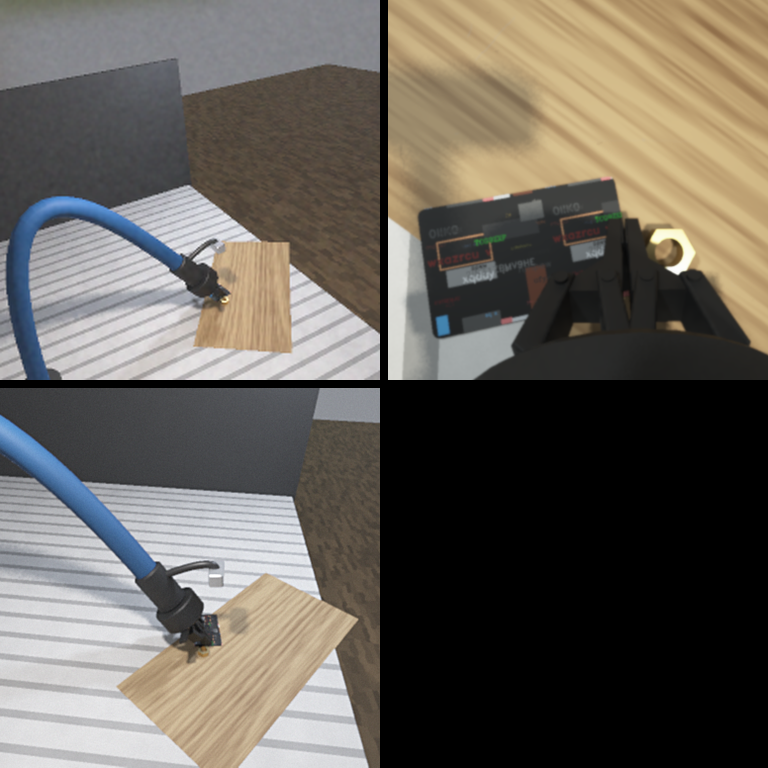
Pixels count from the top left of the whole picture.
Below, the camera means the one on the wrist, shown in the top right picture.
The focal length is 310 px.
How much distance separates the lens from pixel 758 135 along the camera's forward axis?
0.475 ft

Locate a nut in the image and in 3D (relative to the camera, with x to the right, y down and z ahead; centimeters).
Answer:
(680,245), at (4.5, 2.4, 13.2)

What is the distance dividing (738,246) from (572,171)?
0.280ft

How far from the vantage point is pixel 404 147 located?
0.145m

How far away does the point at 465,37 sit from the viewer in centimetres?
15.1

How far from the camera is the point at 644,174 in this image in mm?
143

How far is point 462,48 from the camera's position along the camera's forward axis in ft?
0.493

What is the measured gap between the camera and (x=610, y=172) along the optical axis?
143 mm

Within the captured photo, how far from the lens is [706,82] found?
0.485 ft

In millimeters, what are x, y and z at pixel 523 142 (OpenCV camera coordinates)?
(-24, -22, 145)

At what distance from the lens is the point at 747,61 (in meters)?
0.149

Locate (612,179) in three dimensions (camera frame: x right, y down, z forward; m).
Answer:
(0.017, -0.005, 0.142)

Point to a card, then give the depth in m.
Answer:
(510, 251), 0.139 m
